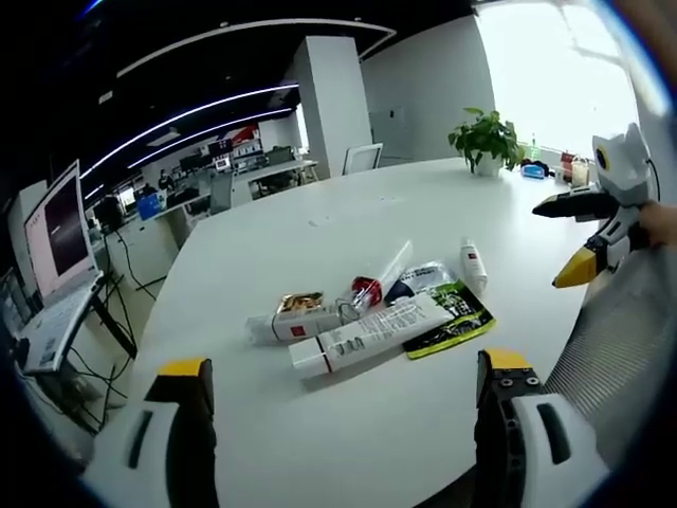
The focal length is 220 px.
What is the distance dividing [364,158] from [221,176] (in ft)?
4.536

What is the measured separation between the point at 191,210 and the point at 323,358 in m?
2.899

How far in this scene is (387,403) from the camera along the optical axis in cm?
17.2

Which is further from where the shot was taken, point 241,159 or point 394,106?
point 241,159

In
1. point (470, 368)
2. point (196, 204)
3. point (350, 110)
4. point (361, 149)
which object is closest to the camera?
point (470, 368)

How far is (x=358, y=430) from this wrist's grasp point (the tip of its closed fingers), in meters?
0.111

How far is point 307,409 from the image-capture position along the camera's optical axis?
177 mm

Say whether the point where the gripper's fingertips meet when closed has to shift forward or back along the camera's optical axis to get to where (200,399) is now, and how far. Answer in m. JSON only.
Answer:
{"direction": "back", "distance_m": 0.065}

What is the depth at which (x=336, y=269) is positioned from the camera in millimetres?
388

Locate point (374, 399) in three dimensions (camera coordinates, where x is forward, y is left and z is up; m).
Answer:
(0.178, -0.030, -0.138)

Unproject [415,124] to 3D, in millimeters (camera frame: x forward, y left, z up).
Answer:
(2737, -1038, 1869)

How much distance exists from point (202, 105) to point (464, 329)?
5246 millimetres

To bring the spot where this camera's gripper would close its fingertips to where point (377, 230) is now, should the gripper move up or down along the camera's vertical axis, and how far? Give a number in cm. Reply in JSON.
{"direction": "up", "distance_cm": 10.3}

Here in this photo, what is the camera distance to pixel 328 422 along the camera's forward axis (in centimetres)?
16.2

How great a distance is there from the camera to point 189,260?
535mm

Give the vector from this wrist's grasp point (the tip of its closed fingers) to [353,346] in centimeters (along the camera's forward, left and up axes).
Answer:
(8.5, -1.3, -4.2)

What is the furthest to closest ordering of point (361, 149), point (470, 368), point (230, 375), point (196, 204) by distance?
point (196, 204)
point (361, 149)
point (230, 375)
point (470, 368)

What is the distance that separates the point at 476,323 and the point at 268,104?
20.421 feet

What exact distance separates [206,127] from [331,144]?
3939 millimetres

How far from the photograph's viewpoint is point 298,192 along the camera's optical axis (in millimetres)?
1023

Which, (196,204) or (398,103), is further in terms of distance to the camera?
(398,103)

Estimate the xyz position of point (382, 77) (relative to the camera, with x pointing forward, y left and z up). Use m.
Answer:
(2.776, -0.632, 2.857)

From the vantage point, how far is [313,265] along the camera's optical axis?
1.349 ft

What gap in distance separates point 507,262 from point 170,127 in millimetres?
6276

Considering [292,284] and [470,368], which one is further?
[292,284]

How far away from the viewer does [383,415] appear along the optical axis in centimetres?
16.2

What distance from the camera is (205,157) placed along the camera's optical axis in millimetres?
3964
